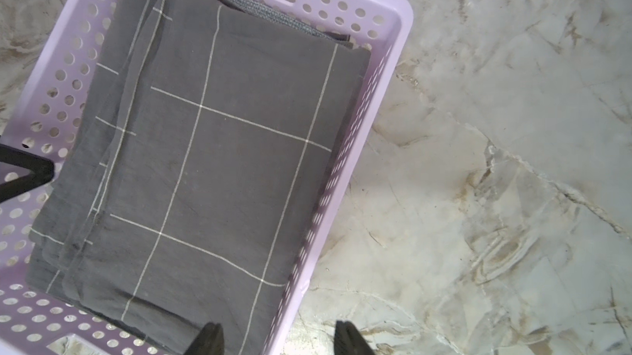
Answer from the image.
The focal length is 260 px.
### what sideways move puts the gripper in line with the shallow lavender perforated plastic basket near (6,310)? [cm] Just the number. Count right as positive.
-21.0

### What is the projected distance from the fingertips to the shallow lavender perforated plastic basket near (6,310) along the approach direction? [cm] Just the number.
7.4

